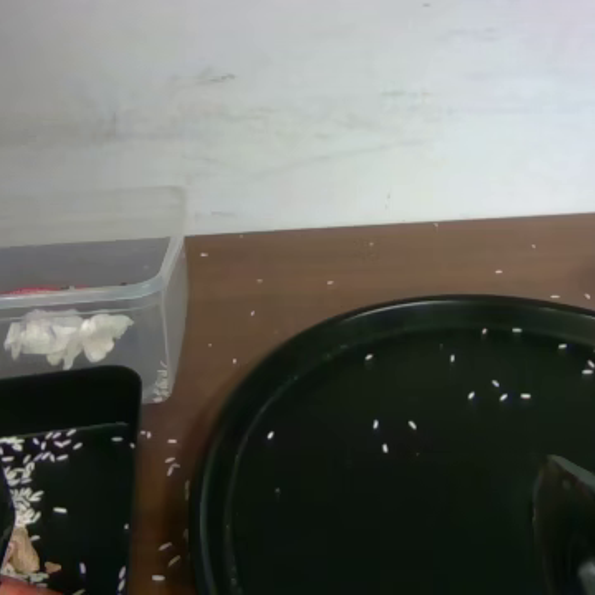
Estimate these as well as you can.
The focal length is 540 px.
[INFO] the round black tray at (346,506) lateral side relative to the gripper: right
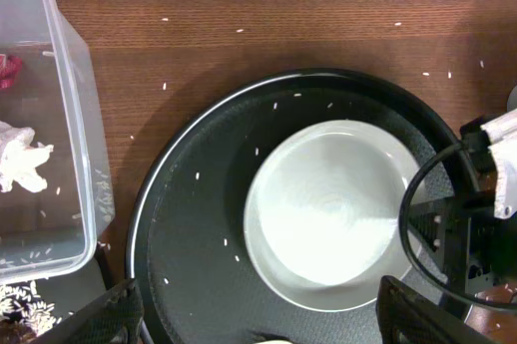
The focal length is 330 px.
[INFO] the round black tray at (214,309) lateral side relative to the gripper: left
